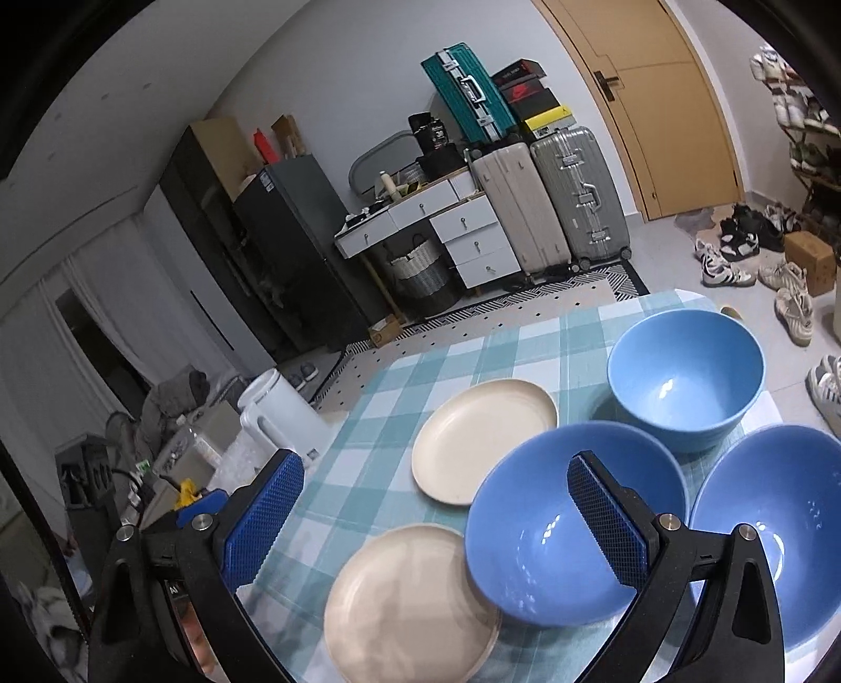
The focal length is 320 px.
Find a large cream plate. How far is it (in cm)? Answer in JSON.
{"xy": [483, 423], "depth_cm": 48.1}
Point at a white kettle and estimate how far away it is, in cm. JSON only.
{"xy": [278, 418], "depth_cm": 65.9}
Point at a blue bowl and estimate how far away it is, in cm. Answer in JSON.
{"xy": [535, 560], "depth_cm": 25.5}
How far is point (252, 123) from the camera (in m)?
1.956
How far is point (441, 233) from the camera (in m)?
1.860
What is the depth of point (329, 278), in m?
2.208
